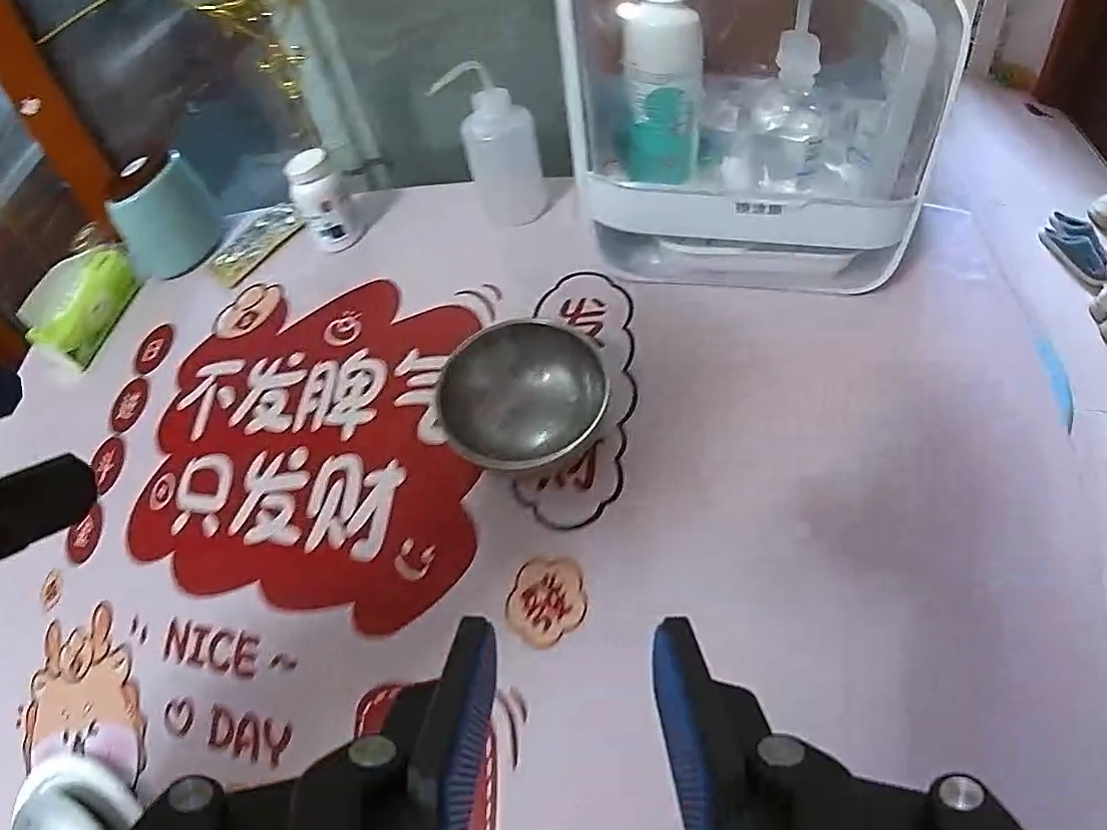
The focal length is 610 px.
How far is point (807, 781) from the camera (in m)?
0.071
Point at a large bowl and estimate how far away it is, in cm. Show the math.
Location: (522, 397)
Opposite edges: (436, 396), (609, 396)
Size in the image = 609 - 436 = 173 px
Real size: about 11.0 cm
Depth = focal length * real size / size in the image = 610 * 11.0 / 173 = 38.8 cm
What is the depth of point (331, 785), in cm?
7.0
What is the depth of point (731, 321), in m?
0.453
